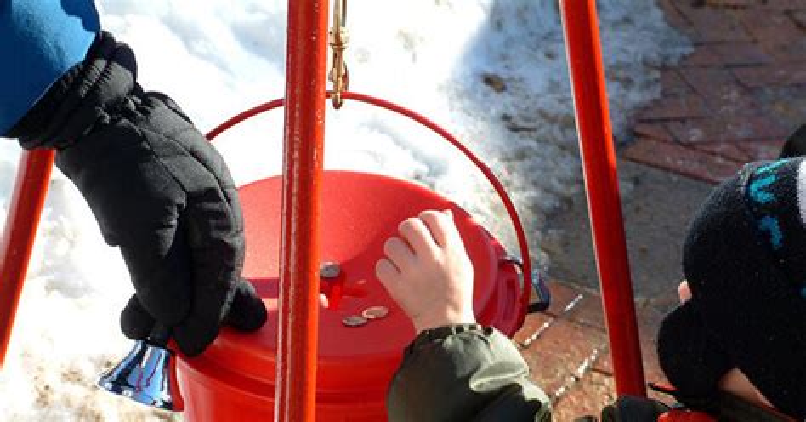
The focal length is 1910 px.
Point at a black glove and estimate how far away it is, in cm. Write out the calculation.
Position in the image: (152, 198)
Edges: (80, 65), (237, 327)
Apparent size = sqrt((237 - 80)^2 + (327 - 65)^2) = 305 px
Real size ≈ 23.0 cm
Depth = focal length * real size / apparent size = 1910 * 23.0 / 305 = 144.0 cm
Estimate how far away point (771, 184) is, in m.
1.31
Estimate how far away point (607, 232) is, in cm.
153.0
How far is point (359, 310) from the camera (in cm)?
157.9
